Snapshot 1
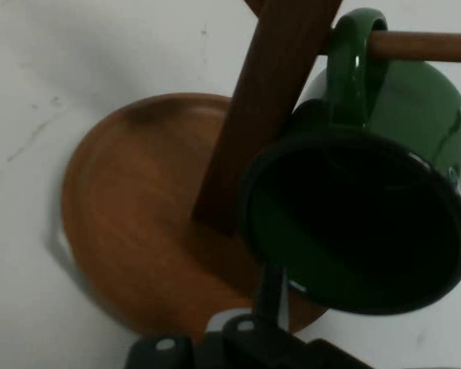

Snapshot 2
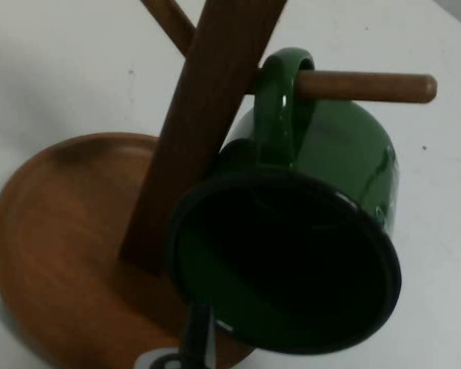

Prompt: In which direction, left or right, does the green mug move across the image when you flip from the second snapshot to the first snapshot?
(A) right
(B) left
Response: (A)

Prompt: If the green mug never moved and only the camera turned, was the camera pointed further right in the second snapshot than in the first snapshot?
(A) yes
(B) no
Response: (A)

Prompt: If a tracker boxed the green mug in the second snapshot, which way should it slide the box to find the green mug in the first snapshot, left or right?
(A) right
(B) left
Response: (A)

